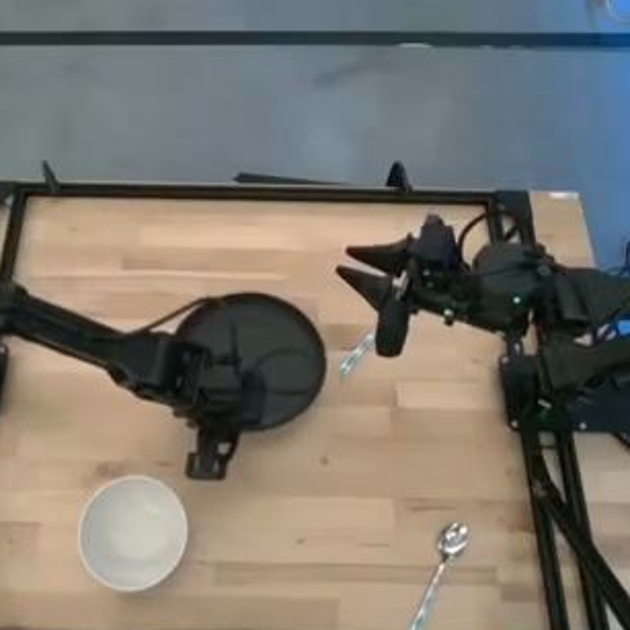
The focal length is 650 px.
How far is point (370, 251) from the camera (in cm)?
78.5
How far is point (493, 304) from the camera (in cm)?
67.4
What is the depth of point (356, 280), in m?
0.766
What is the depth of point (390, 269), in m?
0.799
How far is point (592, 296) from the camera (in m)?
0.696
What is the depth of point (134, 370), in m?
0.737
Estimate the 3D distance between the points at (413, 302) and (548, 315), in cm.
14.1
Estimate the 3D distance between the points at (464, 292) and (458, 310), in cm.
2.2
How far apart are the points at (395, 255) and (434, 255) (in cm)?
9.8
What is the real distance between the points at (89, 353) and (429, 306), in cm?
38.4
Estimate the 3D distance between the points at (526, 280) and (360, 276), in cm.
18.7
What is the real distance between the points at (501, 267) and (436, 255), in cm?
6.7
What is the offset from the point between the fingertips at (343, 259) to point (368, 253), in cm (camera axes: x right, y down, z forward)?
2.9, -0.7, -0.3
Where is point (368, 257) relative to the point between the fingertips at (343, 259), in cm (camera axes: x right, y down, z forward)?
3.0, -0.3, 0.3
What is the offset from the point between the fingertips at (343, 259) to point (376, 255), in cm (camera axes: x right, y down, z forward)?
3.9, -0.5, -0.4
